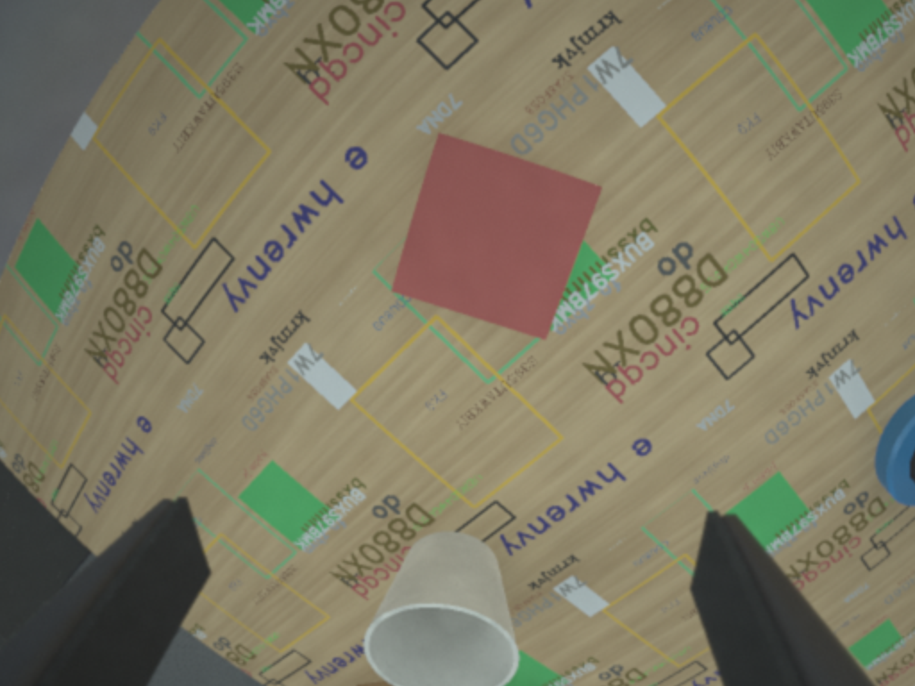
Query: Am I, at my fingertips, closer than 100 millimetres to the tile at column 494, row 236?
(A) No (B) Yes
Result: A
Query: sideways move needed to align with the surface at column 67, row 302?
(A) right: 291 millimetres (B) left: 291 millimetres
Result: B
Query: What's the left-right and up-down distance between where the gripper is pointing and the surface at column 538, row 560?
(A) left: 26 millimetres and down: 212 millimetres (B) left: 26 millimetres and up: 212 millimetres (C) right: 26 millimetres and up: 212 millimetres (D) right: 26 millimetres and down: 212 millimetres
Result: D
Query: Is the fingertip distance to the cup at column 444, row 636 shorter than 100 millimetres?
(A) Yes (B) No
Result: B
Query: Is the surface at column 59, row 209 less than 250 millimetres from where the fingers end?
(A) No (B) Yes
Result: A
